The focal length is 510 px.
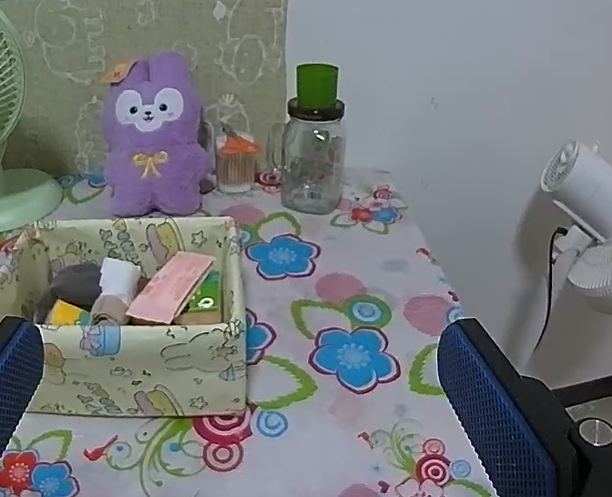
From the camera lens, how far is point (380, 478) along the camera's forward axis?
13.59 inches

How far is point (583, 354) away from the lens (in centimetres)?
117.1

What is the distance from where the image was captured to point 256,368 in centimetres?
43.5

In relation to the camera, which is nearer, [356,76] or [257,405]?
[257,405]

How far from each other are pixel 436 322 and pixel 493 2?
503mm

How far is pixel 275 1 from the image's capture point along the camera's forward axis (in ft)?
2.135

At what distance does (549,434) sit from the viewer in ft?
0.251

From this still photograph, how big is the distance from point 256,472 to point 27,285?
0.250 meters

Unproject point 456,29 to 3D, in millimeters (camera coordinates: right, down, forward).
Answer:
(236, -320, 699)

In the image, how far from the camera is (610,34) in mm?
725

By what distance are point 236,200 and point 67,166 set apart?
0.289 metres

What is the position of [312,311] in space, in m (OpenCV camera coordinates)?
(0.007, 0.063, 0.506)

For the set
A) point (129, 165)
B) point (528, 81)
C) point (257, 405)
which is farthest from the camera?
point (528, 81)

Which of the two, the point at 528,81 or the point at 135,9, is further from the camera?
the point at 528,81

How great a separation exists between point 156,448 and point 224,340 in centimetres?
10.8

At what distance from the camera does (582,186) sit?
669 mm

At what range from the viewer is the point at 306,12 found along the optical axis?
2.176 feet

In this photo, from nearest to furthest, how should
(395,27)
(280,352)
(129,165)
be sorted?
(280,352), (129,165), (395,27)

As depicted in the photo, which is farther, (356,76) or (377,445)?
(356,76)

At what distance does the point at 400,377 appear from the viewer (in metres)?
0.435

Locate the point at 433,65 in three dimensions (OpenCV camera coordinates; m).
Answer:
(0.199, -0.270, 0.726)

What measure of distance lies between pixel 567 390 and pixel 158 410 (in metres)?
1.237

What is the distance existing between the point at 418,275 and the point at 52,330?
1.276 ft
